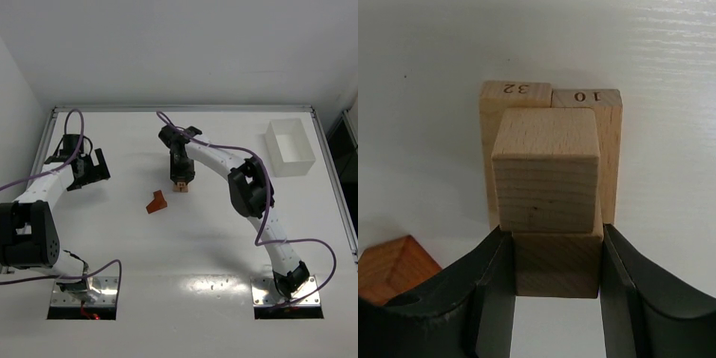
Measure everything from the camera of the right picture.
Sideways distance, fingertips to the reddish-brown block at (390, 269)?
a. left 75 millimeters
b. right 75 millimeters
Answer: a
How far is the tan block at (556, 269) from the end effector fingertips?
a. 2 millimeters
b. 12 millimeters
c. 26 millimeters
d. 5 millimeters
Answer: c
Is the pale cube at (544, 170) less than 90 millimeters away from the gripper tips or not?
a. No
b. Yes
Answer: b
